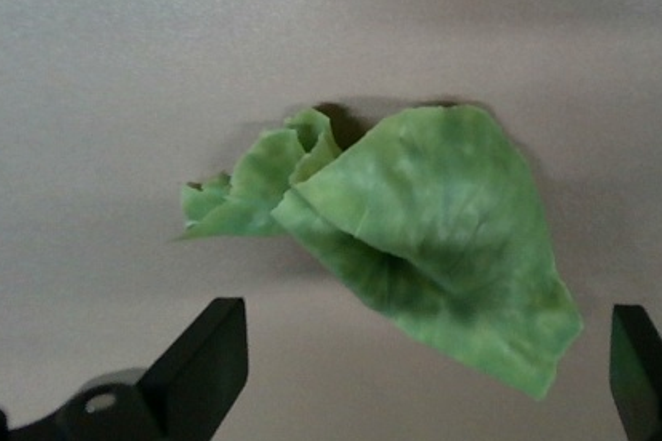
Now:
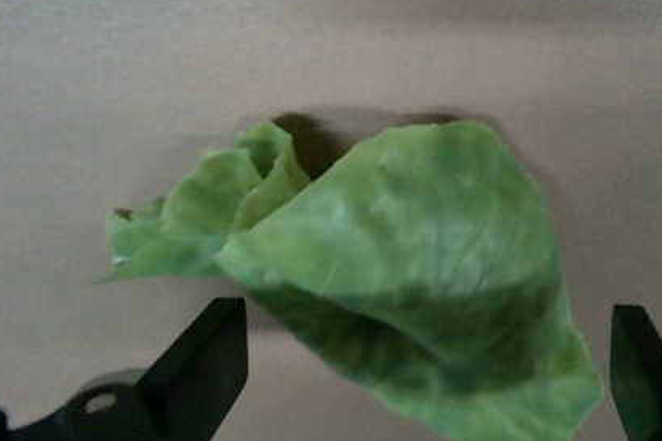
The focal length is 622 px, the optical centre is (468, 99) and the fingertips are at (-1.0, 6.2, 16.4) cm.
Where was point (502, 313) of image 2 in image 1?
[497, 255]
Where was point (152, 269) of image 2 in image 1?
[218, 229]
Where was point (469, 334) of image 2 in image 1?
[470, 270]
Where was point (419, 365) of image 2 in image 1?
[432, 296]
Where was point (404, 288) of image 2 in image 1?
[419, 230]
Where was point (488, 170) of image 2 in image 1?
[483, 142]
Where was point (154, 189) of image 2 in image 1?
[218, 165]
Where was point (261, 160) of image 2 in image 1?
[305, 139]
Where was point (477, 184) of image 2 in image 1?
[474, 153]
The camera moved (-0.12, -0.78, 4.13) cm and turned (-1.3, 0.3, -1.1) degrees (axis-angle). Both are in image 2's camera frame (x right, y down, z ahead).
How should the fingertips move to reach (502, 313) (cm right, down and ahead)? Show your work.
In image 1: (497, 255)
Lens distortion: small
Corrected for the turn = (497, 255) rotated by (1.3, -0.3, 1.1) degrees = (491, 241)
Parallax in y = 241 - 313 = -72 px
Pixels from centre = 241 - 99 = 142 px
Depth = (focal length * move down - pixels from centre * move ahead) / parallax = (622 * (-0.78) - 142 * 4.13) / (-72) = (-485.16 - 586.46) / (-72) = -1071.62 / (-72) = 14.9 cm
Right of the camera = (x - centre x) * depth / focal length = (502 - 468) * 14.9 / 622 = 0.8 cm
Down from the camera = (y - centre y) * depth / focal length = (313 - 99) * 14.9 / 622 = 5.1 cm
From the fingertips = (right, down, depth) - fingertips = (0.8, 5.1, 14.9) - (-1.0, 6.2, 16.4) = (1.8, -1.1, -1.5) cm
Would the fingertips close on that exact spot? maybe
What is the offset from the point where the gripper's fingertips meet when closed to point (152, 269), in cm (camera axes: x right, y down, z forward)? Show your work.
In image 1: (218, 229)
Lens distortion: small
Corrected for the turn = (218, 229) rotated by (1.3, -0.3, 1.1) degrees = (213, 210)
Parallax in x = 213 - 152 = 61 px
Pixels from centre = 213 - 468 = -255 px
Depth = (focal length * move right - pixels from centre * move ahead) / parallax = (622 * (-0.12) - (-255) * 4.13) / 61 = (-74.64 - (-1053.15)) / 61 = 978.51 / 61 = 16.0 cm
Right of the camera = (x - centre x) * depth / focal length = (152 - 468) * 16.0 / 622 = -8.1 cm
Down from the camera = (y - centre y) * depth / focal length = (269 - 99) * 16.0 / 622 = 4.4 cm
From the fingertips = (right, down, depth) - fingertips = (-8.1, 4.4, 16.0) - (-1.0, 6.2, 16.4) = (-7.1, -1.8, -0.4) cm
Would the fingertips close on that exact spot? no
